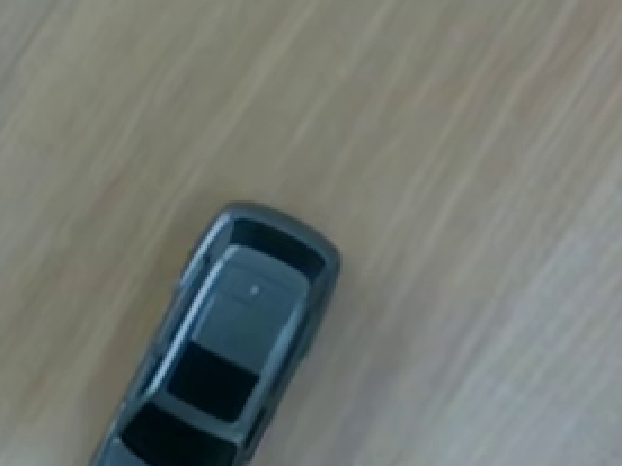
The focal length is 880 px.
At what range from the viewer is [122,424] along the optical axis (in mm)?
153

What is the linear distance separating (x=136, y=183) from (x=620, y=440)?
111 mm

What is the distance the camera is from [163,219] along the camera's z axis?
0.551ft

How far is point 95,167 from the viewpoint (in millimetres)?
166

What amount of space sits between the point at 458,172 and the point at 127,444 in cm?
8.3

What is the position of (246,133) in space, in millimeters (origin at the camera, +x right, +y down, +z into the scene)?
(-13, -19, 170)

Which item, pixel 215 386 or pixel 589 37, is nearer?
pixel 215 386

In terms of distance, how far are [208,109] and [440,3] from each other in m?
0.049

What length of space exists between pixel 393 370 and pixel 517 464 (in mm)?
33

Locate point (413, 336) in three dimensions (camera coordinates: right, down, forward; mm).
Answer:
(20, 21, 177)

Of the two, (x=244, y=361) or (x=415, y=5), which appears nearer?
(x=244, y=361)

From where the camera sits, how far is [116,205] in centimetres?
16.6

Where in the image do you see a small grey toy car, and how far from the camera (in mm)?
[212, 379], 150 mm

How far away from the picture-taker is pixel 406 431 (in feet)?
0.582

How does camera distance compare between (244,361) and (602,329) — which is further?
(602,329)

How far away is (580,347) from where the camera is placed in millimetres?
182

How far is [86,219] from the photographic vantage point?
6.52 inches

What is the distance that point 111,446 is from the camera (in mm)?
155
